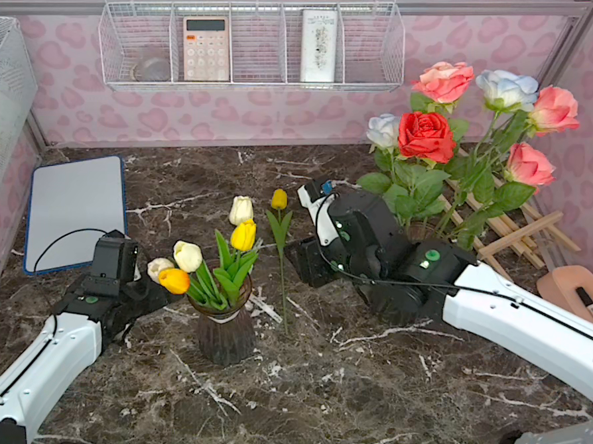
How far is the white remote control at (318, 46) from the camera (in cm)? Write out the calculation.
Endpoints: (318, 8), (318, 83)
True size ≈ 14.0 cm
Size in pixels = 83 − 8 = 75 px
Focal length ≈ 500 px
Depth = focal length × true size ÷ size in pixels = 500 × 14.0 ÷ 75 = 93.3 cm
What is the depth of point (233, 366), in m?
0.880
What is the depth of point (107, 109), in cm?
120.1
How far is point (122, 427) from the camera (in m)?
0.821
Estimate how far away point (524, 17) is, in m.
1.022
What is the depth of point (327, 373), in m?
0.871
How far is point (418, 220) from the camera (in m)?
0.786
